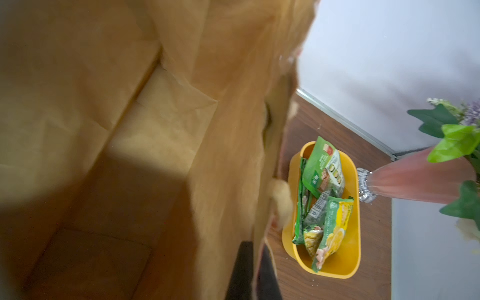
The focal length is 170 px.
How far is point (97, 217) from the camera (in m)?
0.26
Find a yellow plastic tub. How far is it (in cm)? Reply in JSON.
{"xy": [340, 266], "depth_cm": 36.8}
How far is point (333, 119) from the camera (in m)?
0.57
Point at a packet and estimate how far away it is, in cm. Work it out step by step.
Location: (322, 177)
Endpoints: (316, 197), (337, 150)
Size in the image = √((337 - 316)² + (197 - 150)²) = 51 px
Actual size ≈ 12.6 cm
Distance from the camera = focal length · actual size / size in the image = 170 · 12.6 / 51 = 42.0 cm
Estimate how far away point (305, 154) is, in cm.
40.4
